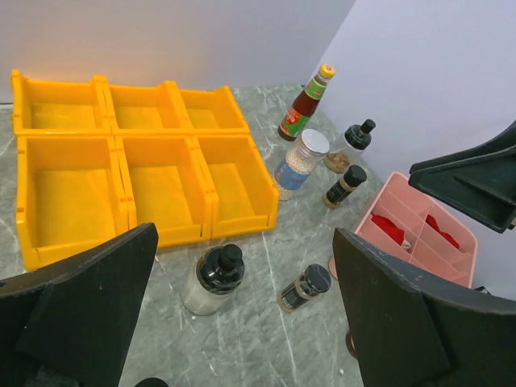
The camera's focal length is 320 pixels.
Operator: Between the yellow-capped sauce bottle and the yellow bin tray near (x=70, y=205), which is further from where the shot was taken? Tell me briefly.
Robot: The yellow-capped sauce bottle is deeper.
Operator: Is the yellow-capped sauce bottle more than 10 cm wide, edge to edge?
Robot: no
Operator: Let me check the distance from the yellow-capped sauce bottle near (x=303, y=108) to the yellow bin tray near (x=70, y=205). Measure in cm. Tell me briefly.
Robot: They're about 48.6 cm apart.
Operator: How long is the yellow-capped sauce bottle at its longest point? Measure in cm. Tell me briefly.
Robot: Looks like 19.0 cm.
